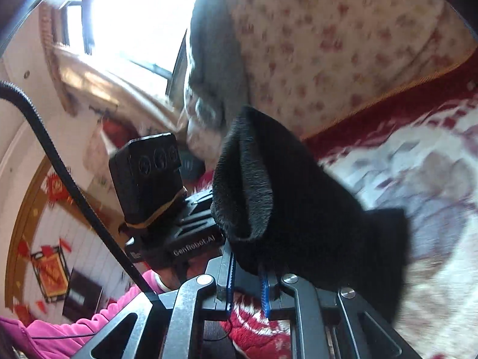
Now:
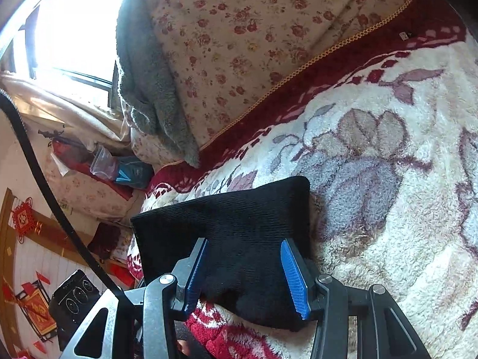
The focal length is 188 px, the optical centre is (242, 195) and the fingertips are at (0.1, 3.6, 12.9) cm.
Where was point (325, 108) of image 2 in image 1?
[409, 145]
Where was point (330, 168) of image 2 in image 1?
[416, 203]
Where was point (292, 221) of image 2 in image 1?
[387, 243]
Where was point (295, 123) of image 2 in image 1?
[378, 152]
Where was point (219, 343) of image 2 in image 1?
[267, 350]
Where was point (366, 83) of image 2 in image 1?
[442, 129]
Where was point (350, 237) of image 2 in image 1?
[427, 263]
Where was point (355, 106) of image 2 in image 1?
[435, 149]
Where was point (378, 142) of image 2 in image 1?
[453, 186]
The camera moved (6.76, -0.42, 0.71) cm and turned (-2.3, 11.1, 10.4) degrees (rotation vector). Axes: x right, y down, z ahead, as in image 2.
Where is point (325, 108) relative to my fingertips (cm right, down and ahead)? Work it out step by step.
In image 1: (409, 145)
Lens distortion: too large to triangulate
Estimated depth: about 19.3 cm
Right of the camera: about 10.0 cm
Down from the camera: about -10.5 cm
From the fingertips = (right, down, depth) - fingertips = (10.0, -10.5, 19.3) - (0.1, 3.6, 12.9) = (9.9, -14.1, 6.4) cm
Between the fingers? no
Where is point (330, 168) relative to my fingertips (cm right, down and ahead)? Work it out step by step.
In image 1: (416, 203)
Lens distortion: too large to triangulate
Estimated depth: about 15.1 cm
Right of the camera: about 7.8 cm
Down from the camera: about -2.4 cm
From the fingertips = (right, down, depth) - fingertips = (7.8, -2.4, 15.1) - (0.1, 3.6, 12.9) = (7.7, -6.0, 2.2) cm
Between the fingers? no
